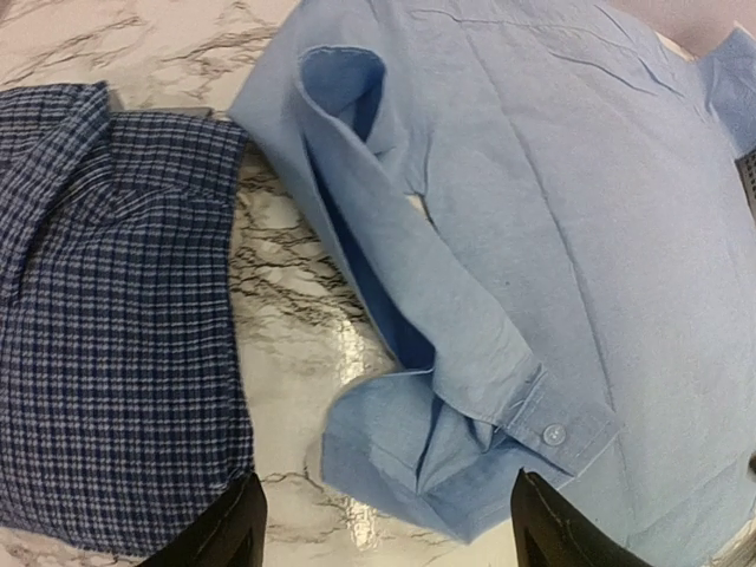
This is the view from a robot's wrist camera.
Sideways move to line up with the light blue cloth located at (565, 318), please. Report lengths in centimetres. Use signs: + is right.
12.3
How far ahead of the fingertips is the light blue cloth, measured along the gripper's pointing direction? Report lengths in centimetres.
16.3
